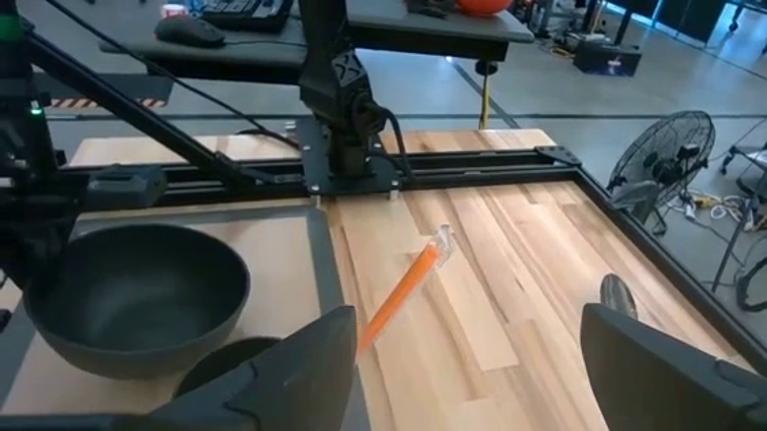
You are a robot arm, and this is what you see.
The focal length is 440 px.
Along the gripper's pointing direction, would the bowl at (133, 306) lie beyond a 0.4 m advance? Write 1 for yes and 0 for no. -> 0
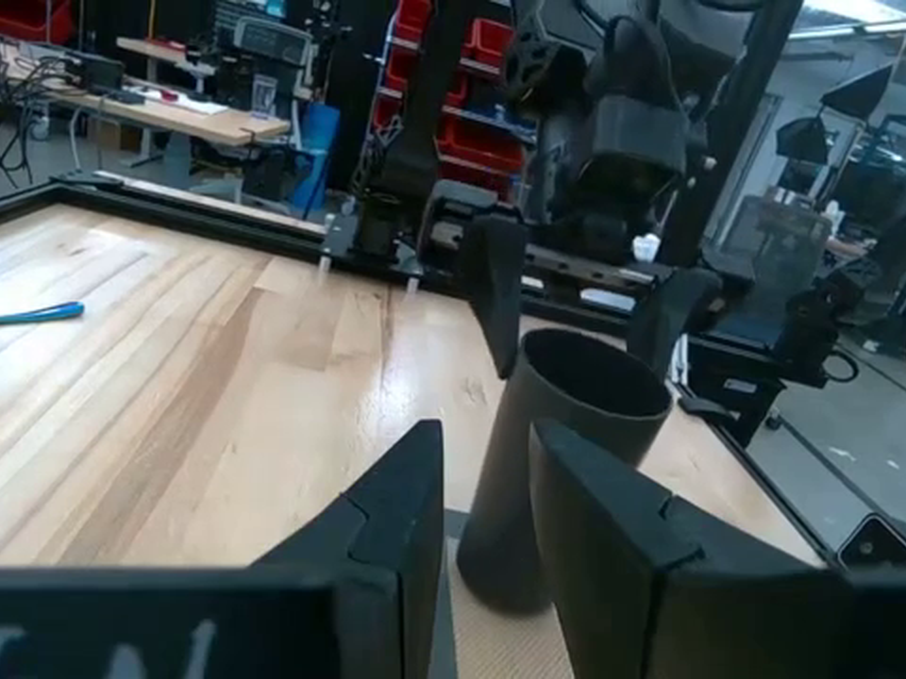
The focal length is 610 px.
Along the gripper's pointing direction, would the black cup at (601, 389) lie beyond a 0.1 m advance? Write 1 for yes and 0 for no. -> 1
